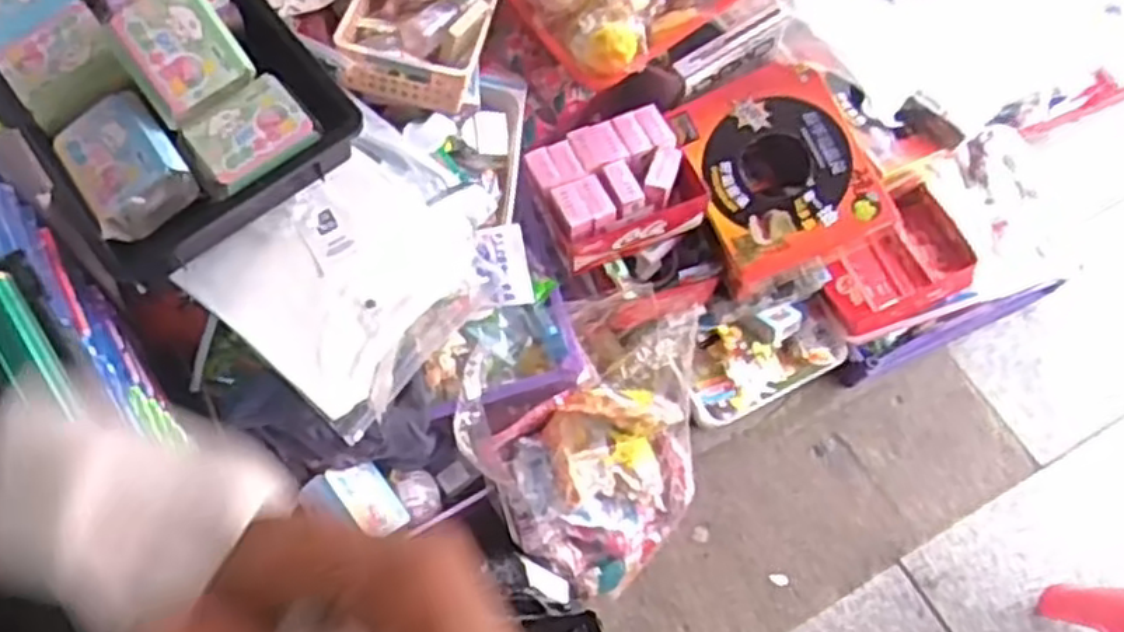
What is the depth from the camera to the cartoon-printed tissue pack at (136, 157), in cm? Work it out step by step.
Edge pixels: (86, 110), (162, 226)
Real size across the view: about 14.2 cm
Size in the image = sqrt((162 - 86)^2 + (226 - 110)^2) = 139 px
Focal length: about 920 px
Distance from the camera = focal length * real size / size in the image = 920 * 14.2 / 139 = 94.0 cm
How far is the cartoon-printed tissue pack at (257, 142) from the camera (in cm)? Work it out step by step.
Edge pixels: (196, 171), (299, 103)
Real size across the view: about 12.5 cm
Size in the image = sqrt((299 - 196)^2 + (171 - 103)^2) = 123 px
Distance from the camera = focal length * real size / size in the image = 920 * 12.5 / 123 = 93.5 cm
